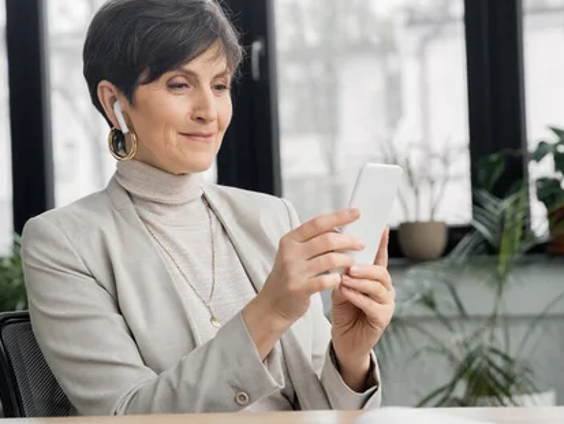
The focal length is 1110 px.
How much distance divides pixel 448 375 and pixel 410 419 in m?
2.53

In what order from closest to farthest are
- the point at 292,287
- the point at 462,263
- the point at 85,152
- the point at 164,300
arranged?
the point at 292,287 → the point at 164,300 → the point at 462,263 → the point at 85,152

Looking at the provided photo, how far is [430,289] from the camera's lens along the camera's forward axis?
3.42 metres

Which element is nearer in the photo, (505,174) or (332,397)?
(332,397)

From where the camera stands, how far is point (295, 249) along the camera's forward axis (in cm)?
143

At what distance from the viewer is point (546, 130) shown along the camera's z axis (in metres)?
3.58

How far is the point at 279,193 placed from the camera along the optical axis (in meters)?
3.89

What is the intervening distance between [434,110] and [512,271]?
0.64 metres

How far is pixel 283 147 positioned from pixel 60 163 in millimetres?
873

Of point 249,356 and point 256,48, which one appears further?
point 256,48

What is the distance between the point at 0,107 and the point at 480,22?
5.96 ft

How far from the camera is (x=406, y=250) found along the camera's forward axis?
3574mm

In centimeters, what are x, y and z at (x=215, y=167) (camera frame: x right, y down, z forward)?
(-24, -16, 392)

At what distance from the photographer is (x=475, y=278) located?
3.47 metres

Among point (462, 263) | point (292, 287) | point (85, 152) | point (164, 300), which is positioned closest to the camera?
point (292, 287)

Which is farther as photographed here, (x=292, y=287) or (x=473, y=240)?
(x=473, y=240)

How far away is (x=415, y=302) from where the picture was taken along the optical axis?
131 inches

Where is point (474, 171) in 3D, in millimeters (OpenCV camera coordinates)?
(629, -132, 3621)

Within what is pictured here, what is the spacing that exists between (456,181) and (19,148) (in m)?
1.62

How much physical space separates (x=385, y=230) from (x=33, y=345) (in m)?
0.59

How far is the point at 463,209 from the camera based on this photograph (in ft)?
12.0

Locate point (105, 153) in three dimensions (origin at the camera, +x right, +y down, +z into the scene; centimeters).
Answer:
(-65, -22, 410)

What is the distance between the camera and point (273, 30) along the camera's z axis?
3.86 metres
